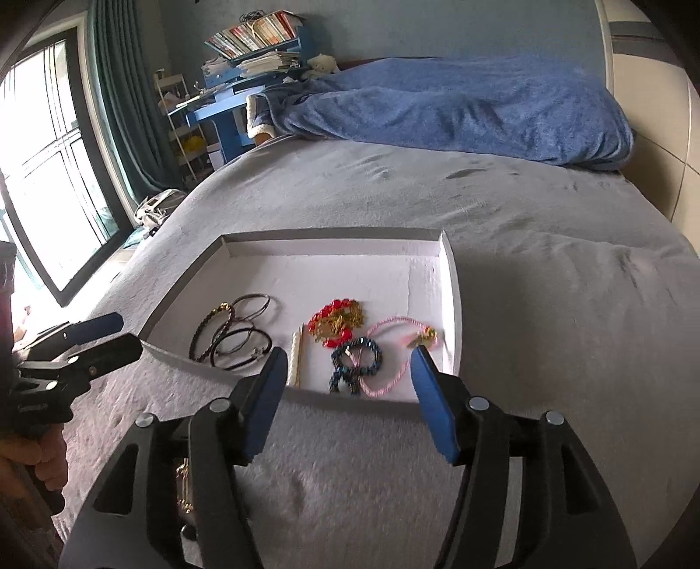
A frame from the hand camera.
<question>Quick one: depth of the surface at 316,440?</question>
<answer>Its depth is about 16.6 centimetres.</answer>
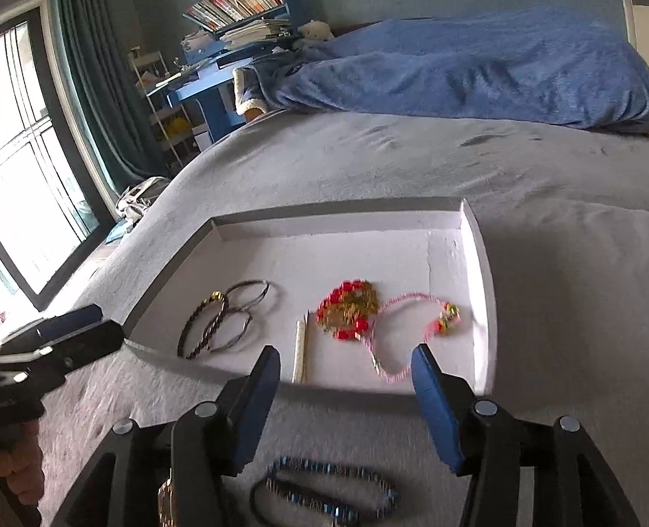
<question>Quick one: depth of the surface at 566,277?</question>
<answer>Its depth is about 19.1 centimetres.</answer>
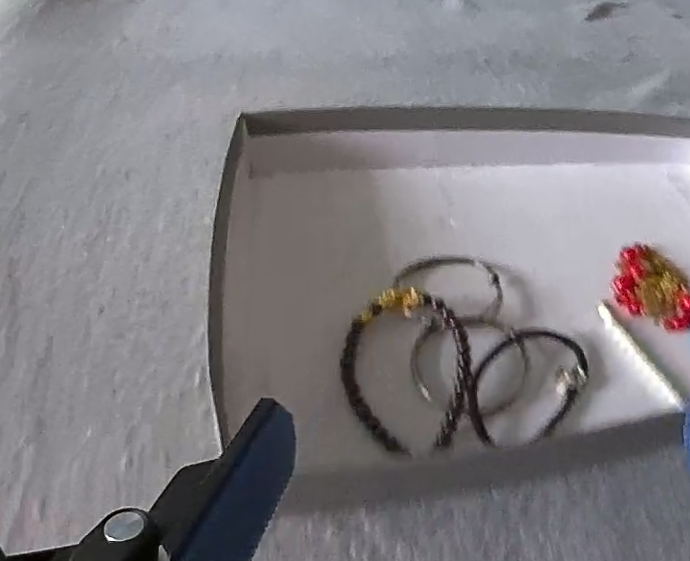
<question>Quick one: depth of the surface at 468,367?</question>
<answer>Its depth is about 21.3 centimetres.</answer>
